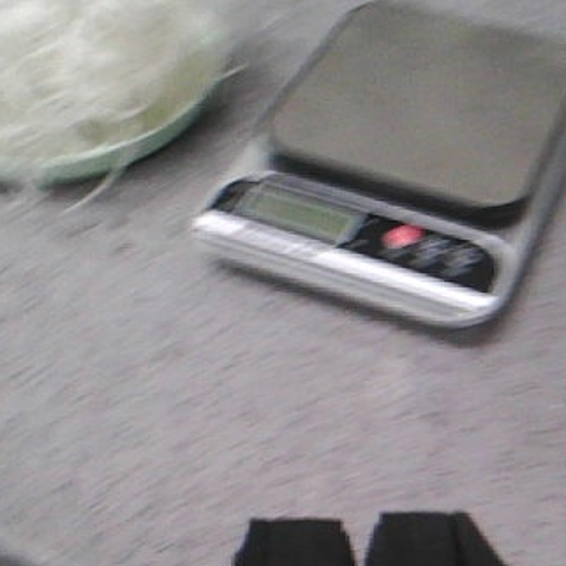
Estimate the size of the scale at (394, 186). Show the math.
Physical size ≈ 14.6 cm
Edge pixels: (269, 112), (553, 201)
Apparent size = √((553 − 269)² + (201 − 112)²) = 298 px
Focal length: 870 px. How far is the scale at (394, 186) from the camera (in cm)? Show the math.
Depth = focal length × physical size / apparent size = 870 × 14.6 / 298 = 42.6 cm
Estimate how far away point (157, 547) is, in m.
0.32
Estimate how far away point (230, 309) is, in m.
0.39
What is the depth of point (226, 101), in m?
0.50
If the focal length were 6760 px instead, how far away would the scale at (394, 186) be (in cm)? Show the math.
Depth = focal length × physical size / apparent size = 6760 × 14.6 / 298 = 331.2 cm
